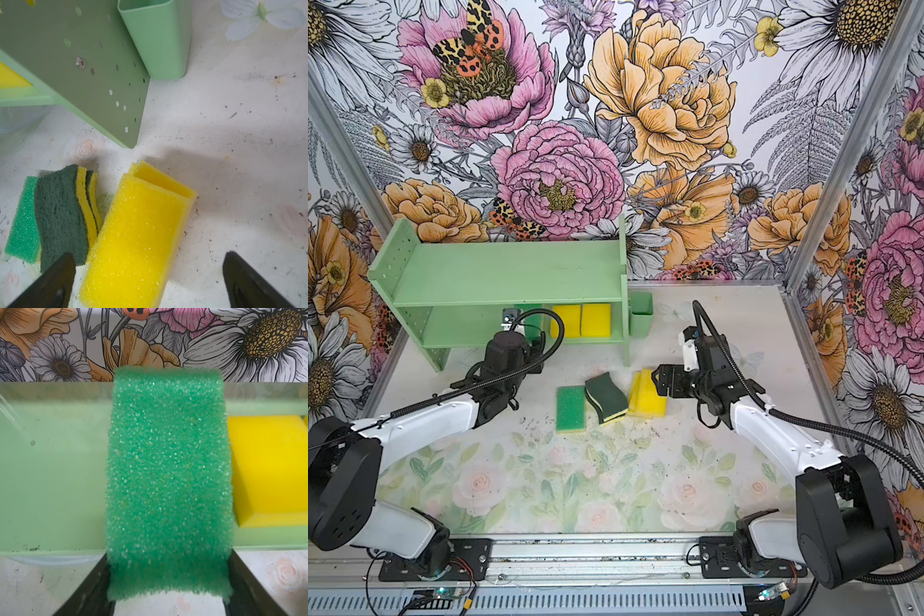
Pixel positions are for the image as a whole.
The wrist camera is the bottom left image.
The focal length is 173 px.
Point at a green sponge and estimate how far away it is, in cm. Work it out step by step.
Pixel: (168, 468)
Edge pixels: (107, 483), (231, 484)
Size in the image = sqrt((231 - 107)^2 + (484 - 483)^2) = 124 px
Physical size ≈ 6.1 cm
Depth = focal length * physical size / size in the image = 173 * 6.1 / 124 = 8.5 cm
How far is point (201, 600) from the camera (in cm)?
20.1
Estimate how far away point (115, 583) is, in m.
0.072
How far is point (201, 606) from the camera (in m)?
0.198
